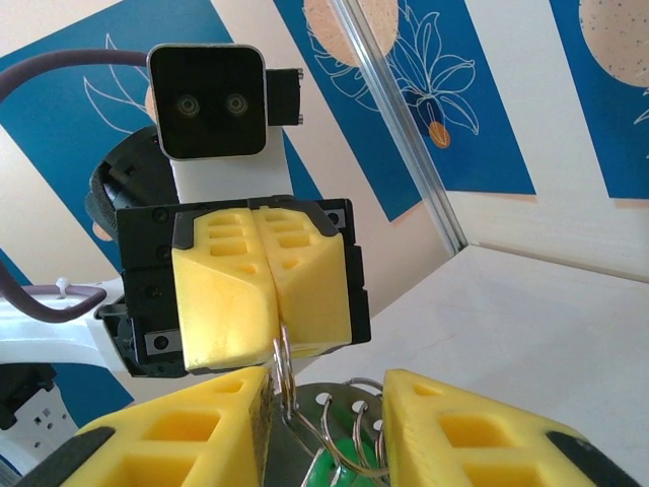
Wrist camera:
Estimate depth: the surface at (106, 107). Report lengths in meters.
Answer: approximately 0.693 meters
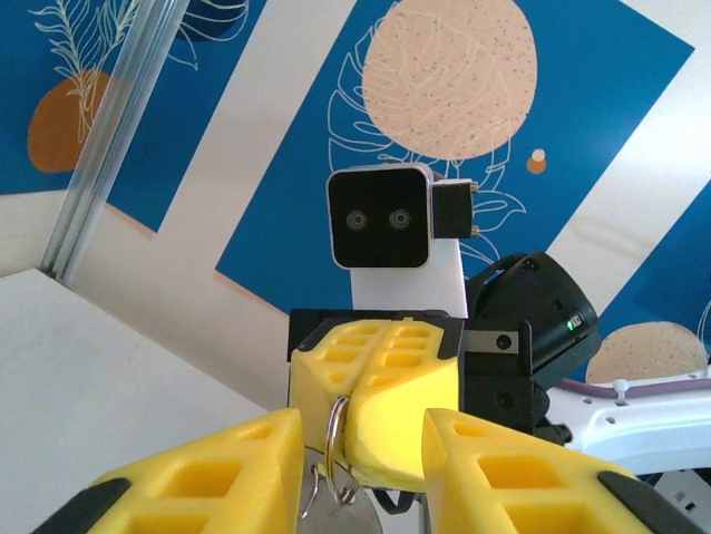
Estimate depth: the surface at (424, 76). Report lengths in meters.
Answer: approximately 0.607 meters
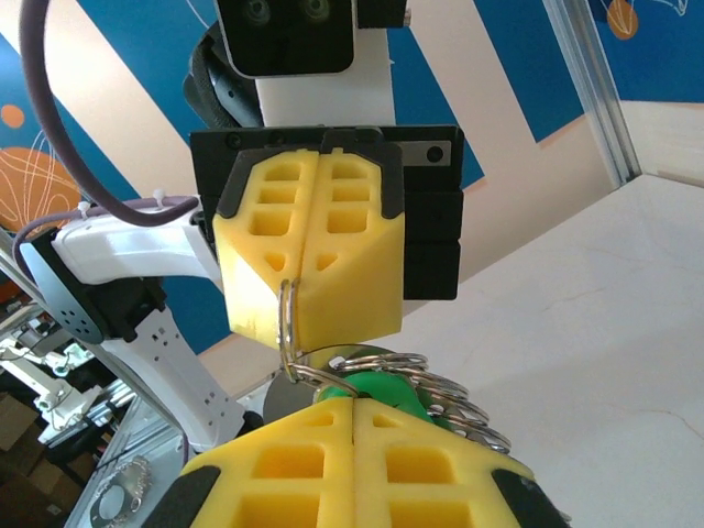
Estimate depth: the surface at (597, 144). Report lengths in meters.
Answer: approximately 0.796 meters
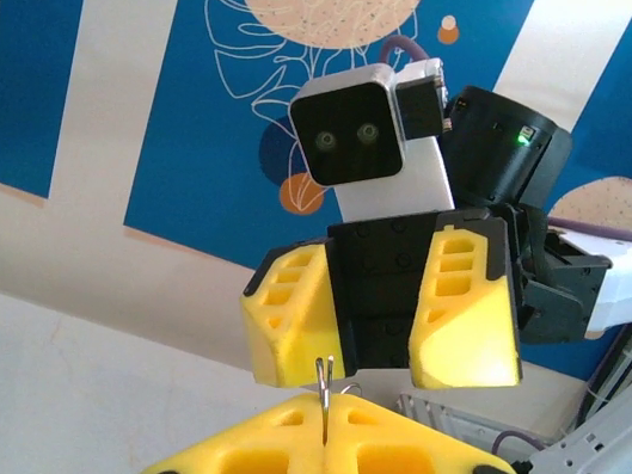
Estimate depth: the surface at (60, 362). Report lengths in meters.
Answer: approximately 0.570 meters
